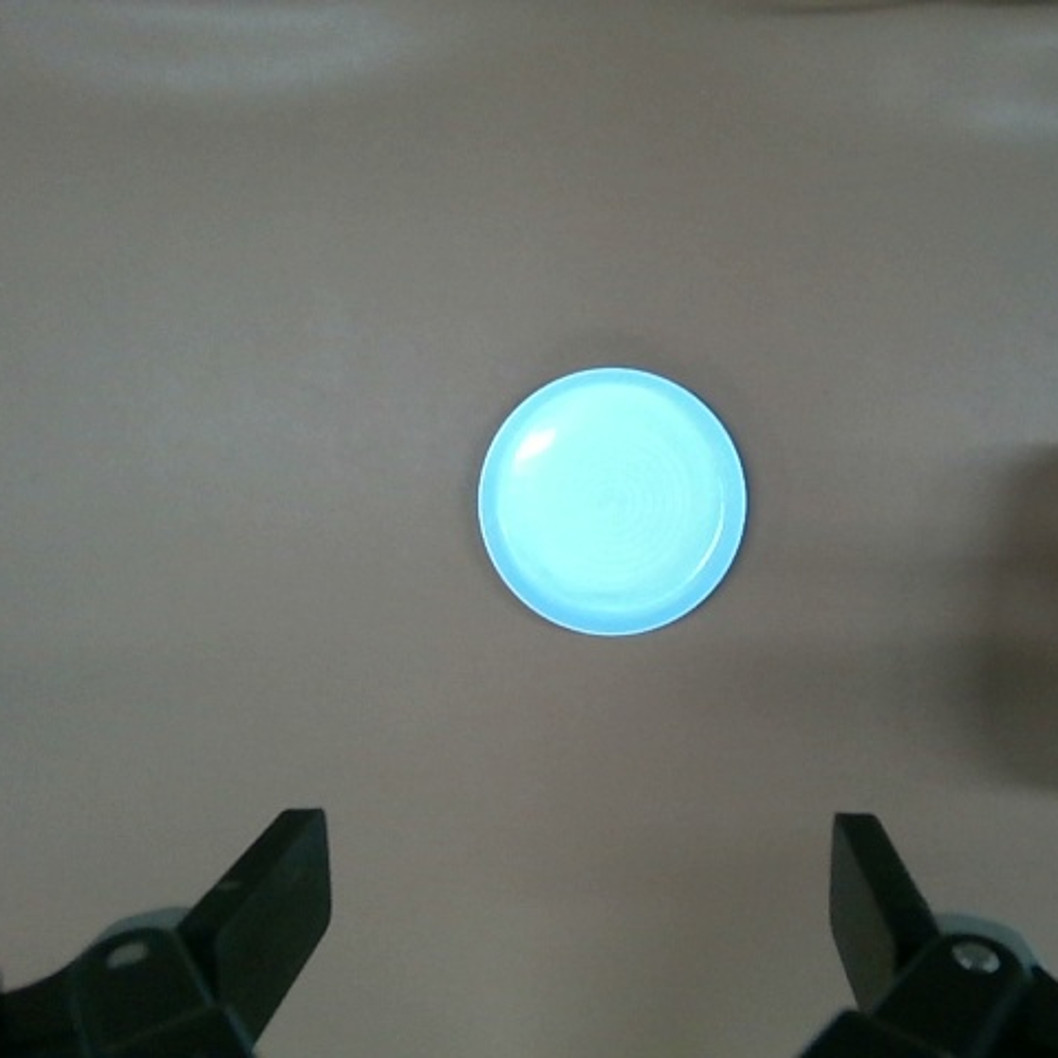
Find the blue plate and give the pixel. [611, 501]
